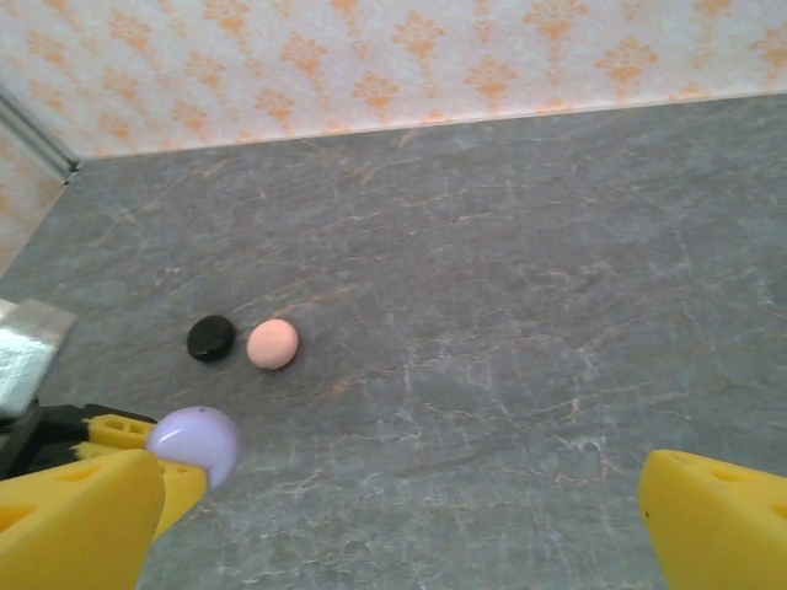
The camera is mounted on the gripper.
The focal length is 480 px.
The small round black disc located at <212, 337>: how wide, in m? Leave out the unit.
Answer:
0.048
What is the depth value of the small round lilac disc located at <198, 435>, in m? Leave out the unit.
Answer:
0.254
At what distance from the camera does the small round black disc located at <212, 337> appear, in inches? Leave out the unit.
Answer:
18.5
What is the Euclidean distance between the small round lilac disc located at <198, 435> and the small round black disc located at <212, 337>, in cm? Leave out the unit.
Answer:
23.3
